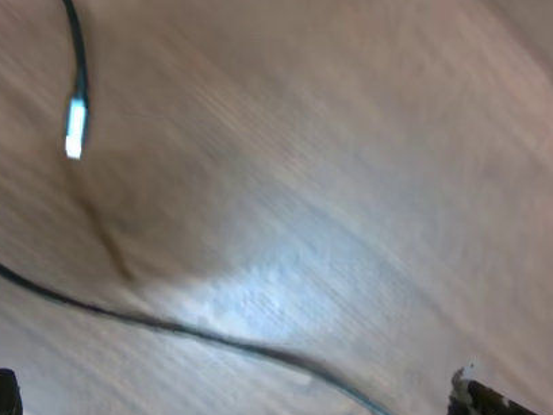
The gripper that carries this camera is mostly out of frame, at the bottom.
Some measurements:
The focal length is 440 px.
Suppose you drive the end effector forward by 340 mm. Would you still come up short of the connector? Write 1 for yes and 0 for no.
0

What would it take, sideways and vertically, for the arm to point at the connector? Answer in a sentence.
Aiming the tool tip at the connector without moving forward requires 92 mm left and 29 mm up.

